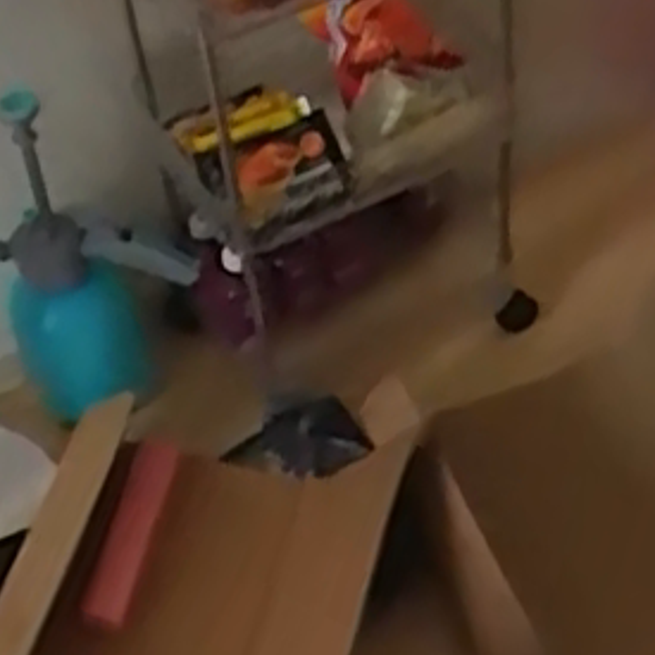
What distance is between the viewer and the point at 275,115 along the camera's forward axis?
1.413 meters

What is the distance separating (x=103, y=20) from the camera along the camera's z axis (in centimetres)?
133.4

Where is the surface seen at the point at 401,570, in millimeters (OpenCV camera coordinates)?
(73, 241, 1412)

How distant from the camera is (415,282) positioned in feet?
5.634

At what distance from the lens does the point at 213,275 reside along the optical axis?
148.8 cm

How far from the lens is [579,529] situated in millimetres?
1510

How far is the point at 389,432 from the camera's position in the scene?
144.6 centimetres

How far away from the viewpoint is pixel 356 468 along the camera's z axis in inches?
57.33

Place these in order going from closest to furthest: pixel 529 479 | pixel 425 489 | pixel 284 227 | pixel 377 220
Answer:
pixel 284 227
pixel 425 489
pixel 529 479
pixel 377 220

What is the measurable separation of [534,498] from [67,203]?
23.22 inches

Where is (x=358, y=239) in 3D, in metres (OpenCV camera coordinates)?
(0.038, -0.109, 1.749)

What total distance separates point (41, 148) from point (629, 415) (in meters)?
0.695

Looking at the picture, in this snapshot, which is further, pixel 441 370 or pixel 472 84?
pixel 441 370

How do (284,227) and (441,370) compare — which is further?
(441,370)

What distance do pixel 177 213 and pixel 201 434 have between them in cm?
23.4

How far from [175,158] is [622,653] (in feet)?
2.161

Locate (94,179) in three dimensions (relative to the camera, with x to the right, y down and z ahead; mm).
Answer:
(-227, -144, 1397)

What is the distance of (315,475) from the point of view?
1.476m

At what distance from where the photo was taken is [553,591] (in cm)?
147.5

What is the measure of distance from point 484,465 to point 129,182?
505mm

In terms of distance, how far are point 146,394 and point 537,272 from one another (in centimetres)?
46.7

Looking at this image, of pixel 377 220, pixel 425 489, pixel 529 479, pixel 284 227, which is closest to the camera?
pixel 284 227

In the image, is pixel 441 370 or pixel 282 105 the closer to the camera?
pixel 282 105
